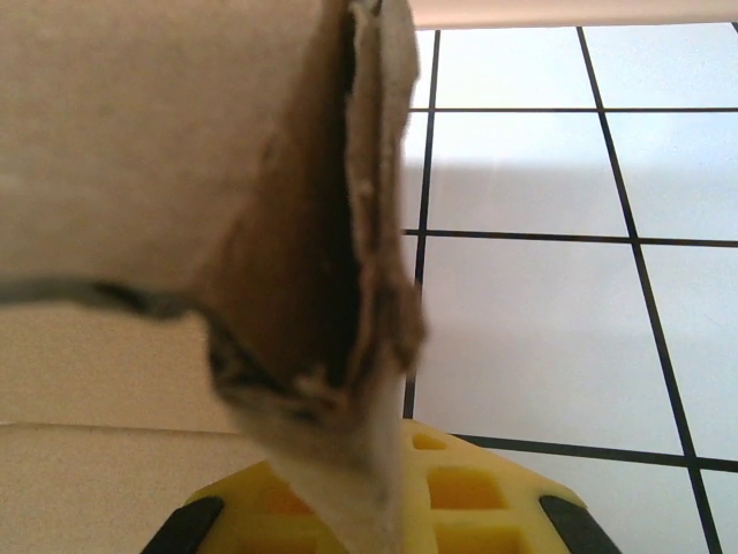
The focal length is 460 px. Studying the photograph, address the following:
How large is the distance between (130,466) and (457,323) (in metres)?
0.14

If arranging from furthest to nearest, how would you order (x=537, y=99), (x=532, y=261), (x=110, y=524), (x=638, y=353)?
1. (x=537, y=99)
2. (x=532, y=261)
3. (x=638, y=353)
4. (x=110, y=524)

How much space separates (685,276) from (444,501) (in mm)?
186

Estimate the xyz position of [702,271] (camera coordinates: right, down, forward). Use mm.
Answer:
(148, -4, 200)

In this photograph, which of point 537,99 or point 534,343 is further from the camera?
point 537,99

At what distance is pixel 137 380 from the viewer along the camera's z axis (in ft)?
0.60

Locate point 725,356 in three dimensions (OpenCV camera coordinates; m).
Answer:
(0.141, 0.029, 0.178)

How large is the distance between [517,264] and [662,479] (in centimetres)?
10.0

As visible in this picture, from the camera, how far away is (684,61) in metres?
0.29

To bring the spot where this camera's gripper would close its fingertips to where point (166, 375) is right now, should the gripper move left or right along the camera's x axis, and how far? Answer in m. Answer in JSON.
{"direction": "left", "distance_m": 0.083}

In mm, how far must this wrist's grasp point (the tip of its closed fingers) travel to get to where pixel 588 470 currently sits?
105

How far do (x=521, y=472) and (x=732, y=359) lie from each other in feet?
0.53

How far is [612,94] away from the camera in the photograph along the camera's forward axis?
27.6 centimetres

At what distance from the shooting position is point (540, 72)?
11.63 inches

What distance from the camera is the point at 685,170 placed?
0.772 ft

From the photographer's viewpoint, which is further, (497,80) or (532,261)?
(497,80)

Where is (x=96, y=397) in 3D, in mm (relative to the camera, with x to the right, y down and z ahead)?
(-109, 46, 181)

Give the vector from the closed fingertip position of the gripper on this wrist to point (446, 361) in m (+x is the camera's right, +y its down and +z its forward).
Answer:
(0.030, -0.002, 0.094)

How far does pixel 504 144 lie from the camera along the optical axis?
25.9 centimetres

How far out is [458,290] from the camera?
8.14 inches

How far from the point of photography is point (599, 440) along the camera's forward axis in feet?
0.54

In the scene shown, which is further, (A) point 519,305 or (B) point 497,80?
(B) point 497,80

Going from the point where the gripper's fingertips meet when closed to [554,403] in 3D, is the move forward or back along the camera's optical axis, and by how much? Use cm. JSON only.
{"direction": "forward", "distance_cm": 8.1}

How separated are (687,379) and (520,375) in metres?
0.06

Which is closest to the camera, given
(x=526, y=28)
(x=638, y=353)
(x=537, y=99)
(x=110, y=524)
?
(x=110, y=524)

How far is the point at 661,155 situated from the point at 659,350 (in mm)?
120

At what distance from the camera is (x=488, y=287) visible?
206mm
